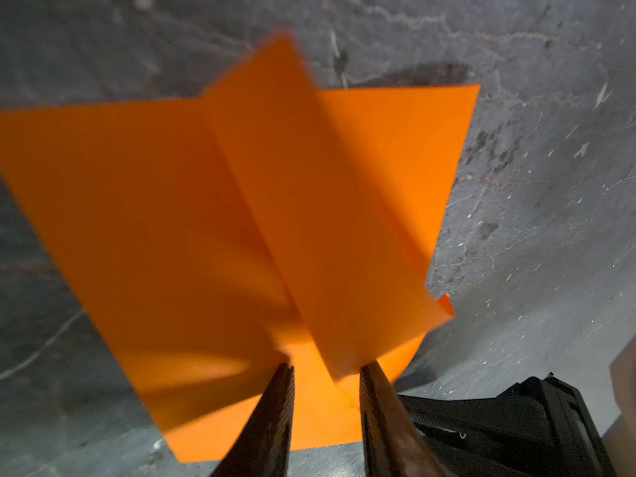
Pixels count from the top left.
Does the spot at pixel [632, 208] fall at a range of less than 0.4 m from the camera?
yes
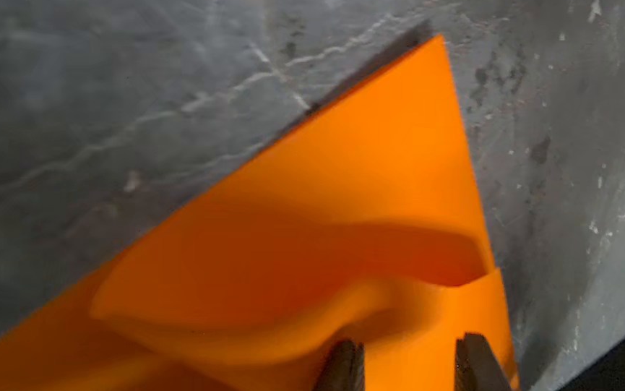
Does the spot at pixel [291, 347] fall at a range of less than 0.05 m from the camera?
no
